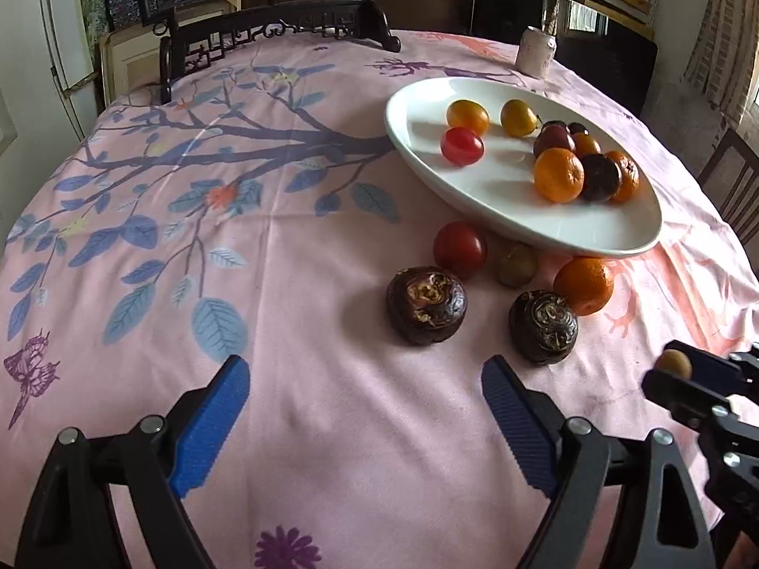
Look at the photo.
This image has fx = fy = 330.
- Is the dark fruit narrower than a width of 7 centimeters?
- Yep
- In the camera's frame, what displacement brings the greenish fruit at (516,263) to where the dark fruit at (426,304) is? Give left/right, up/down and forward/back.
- 5.6 centimeters left / 1.9 centimeters down / 2.0 centimeters back
